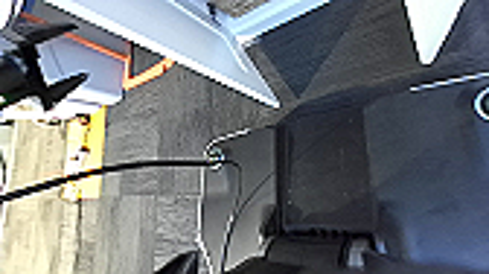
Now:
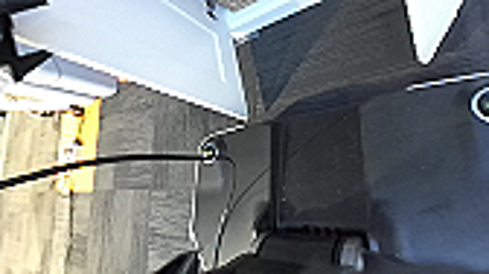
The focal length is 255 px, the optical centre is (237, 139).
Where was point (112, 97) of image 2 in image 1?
[117, 104]
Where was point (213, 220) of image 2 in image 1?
[220, 226]
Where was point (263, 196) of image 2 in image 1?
[269, 200]
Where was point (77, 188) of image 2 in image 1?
[83, 194]
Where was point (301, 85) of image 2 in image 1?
[304, 89]
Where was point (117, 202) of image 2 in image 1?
[124, 208]
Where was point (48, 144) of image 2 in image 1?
[54, 152]
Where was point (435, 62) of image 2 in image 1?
[438, 62]
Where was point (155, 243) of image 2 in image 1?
[163, 249]
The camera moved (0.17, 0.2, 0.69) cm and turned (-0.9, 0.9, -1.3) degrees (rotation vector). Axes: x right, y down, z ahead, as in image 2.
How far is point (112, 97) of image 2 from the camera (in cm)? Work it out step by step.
Match in image 1: (117, 104)
Lens distortion: small
Corrected for the turn = (117, 104) rotated by (0.9, -0.9, 1.3) degrees = (113, 97)
Disparity in x = 113 − 112 = 1 px, too small to triangulate
Depth by eye ≈ 159.5 cm
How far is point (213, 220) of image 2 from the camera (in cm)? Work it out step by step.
Match in image 1: (220, 226)
Lens distortion: small
Corrected for the turn = (220, 226) rotated by (0.9, -0.9, 1.3) degrees = (214, 221)
Disparity in x = 214 − 213 = 1 px, too small to triangulate
Depth by eye ≈ 61.9 cm
